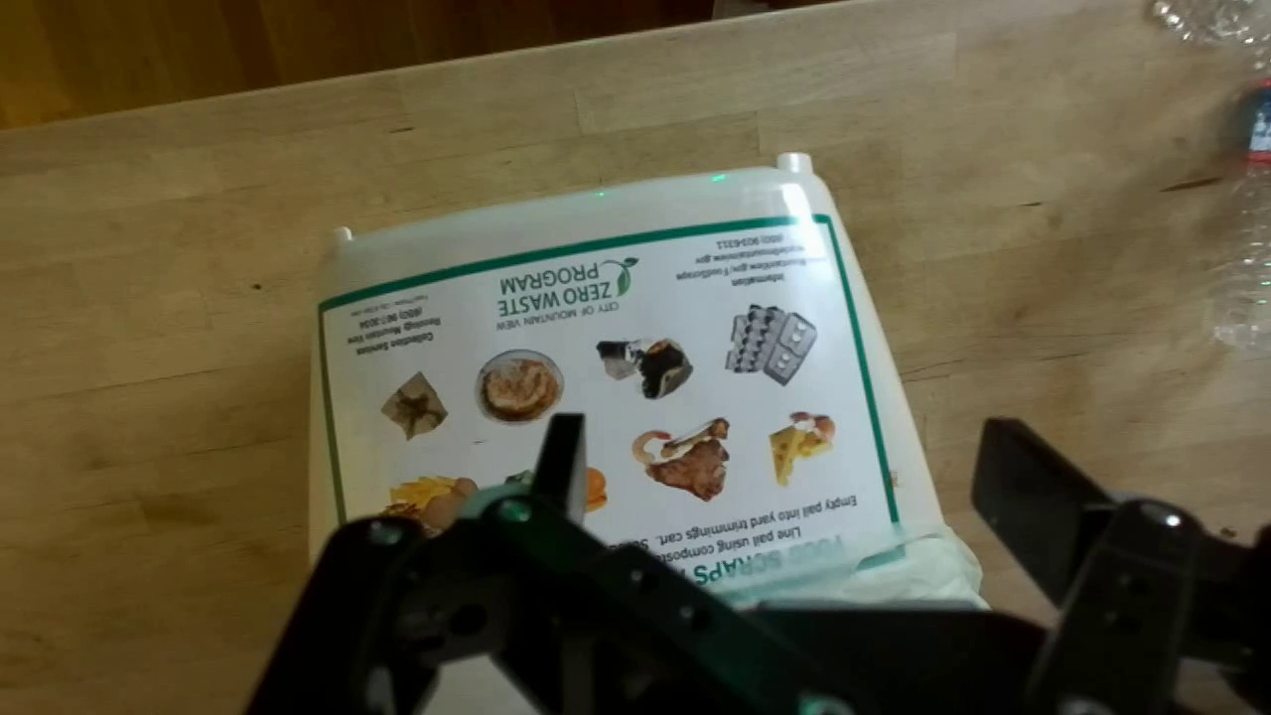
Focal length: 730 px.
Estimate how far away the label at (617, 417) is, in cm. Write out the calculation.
Actual span ~ 19.2 cm
Edges: (333, 471), (867, 371)
Span in the image = sqrt((867 - 333)**2 + (471 - 371)**2) = 543 px
Depth = focal length * actual span / span in the image = 730 * 19.2 / 543 = 25.8 cm
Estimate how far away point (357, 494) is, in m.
0.255
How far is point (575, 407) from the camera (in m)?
0.241
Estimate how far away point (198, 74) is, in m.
1.165
